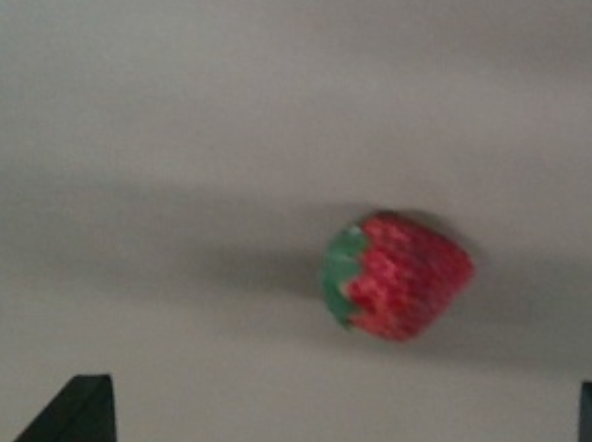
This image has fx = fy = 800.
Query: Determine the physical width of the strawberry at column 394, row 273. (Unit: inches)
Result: 1.3
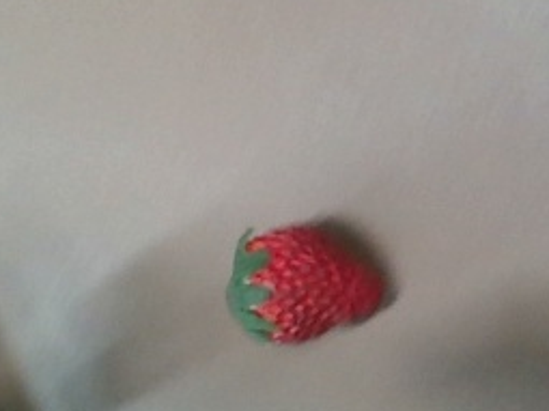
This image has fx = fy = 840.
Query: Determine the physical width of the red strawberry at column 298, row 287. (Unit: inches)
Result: 1.6
